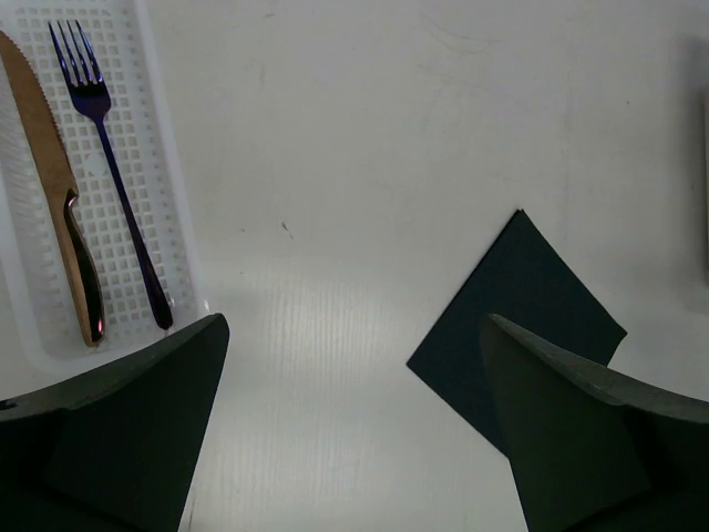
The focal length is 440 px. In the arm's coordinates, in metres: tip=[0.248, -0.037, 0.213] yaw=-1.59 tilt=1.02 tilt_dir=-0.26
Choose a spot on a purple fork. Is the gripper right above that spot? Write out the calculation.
Purple fork: at (90, 94)
Going straight down, the gripper lands at: (262, 316)
Offset right in the picture ≈ -0.124 m
Offset up in the picture ≈ 0.155 m
Picture right, in the arm's axes = (cos(yaw), sin(yaw)) = (cos(-1.59), sin(-1.59)) = (-0.019, -1.000)
Picture up, in the arm's axes = (-sin(yaw), cos(yaw)) = (1.000, -0.019)
Move = offset right × picture right + offset up × picture up = -0.124 × (-0.019, -1.000) + 0.155 × (1.000, -0.019) = (0.157, 0.121) m
New position = tip + move = (0.248, -0.037) + (0.157, 0.121) = (0.405, 0.084) m
Distance to move = √(0.157² + 0.121²) = 0.198 m
Lined up (within 0.02 m)? 0.198 ≥ 0.02, so no
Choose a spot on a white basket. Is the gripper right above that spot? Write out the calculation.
White basket: at (116, 24)
Going straight down, the gripper lands at: (262, 316)
Offset right in the picture ≈ -0.110 m
Offset up in the picture ≈ 0.211 m
Picture right, in the arm's axes = (cos(yaw), sin(yaw)) = (cos(-1.59), sin(-1.59)) = (-0.019, -1.000)
Picture up, in the arm's axes = (-sin(yaw), cos(yaw)) = (1.000, -0.019)
Move = offset right × picture right + offset up × picture up = -0.110 × (-0.019, -1.000) + 0.211 × (1.000, -0.019) = (0.213, 0.106) m
New position = tip + move = (0.248, -0.037) + (0.213, 0.106) = (0.461, 0.069) m
Distance to move = √(0.213² + 0.106²) = 0.238 m
Lined up (within 0.02 m)? 0.238 ≥ 0.02, so no
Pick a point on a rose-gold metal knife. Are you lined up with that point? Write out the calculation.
Rose-gold metal knife: at (58, 180)
Going straight down, the gripper lands at: (262, 316)
Offset right in the picture ≈ -0.140 m
Offset up in the picture ≈ 0.092 m
Picture right, in the arm's axes = (cos(yaw), sin(yaw)) = (cos(-1.59), sin(-1.59)) = (-0.019, -1.000)
Picture up, in the arm's axes = (-sin(yaw), cos(yaw)) = (1.000, -0.019)
Move = offset right × picture right + offset up × picture up = -0.140 × (-0.019, -1.000) + 0.092 × (1.000, -0.019) = (0.095, 0.138) m
New position = tip + move = (0.248, -0.037) + (0.095, 0.138) = (0.343, 0.101) m
Distance to move = √(0.095² + 0.138²) = 0.168 m
Lined up (within 0.02 m)? 0.168 ≥ 0.02, so no
